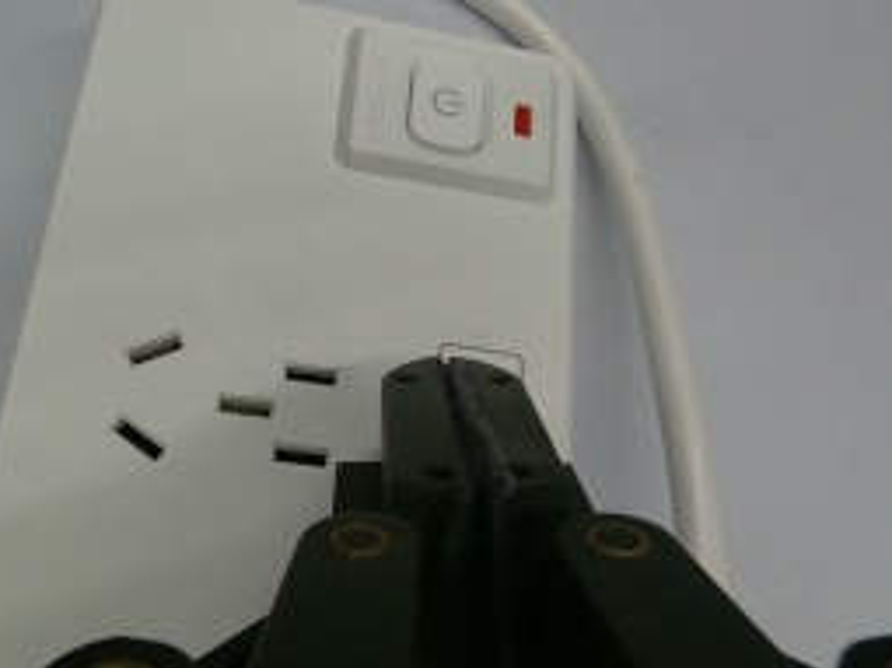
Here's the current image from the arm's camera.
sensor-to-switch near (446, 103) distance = 13.1 cm
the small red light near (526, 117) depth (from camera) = 13.4 cm
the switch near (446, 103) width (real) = 1.3 cm
